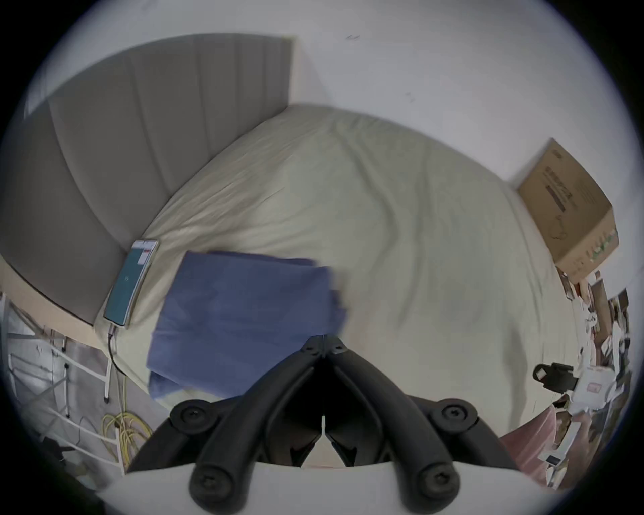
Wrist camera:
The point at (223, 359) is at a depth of 7.2in.
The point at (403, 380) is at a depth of 8.4in.
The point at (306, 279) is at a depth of 9.7in.
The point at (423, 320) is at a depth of 10.6in.
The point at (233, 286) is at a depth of 9.1in.
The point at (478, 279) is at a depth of 13.1in.
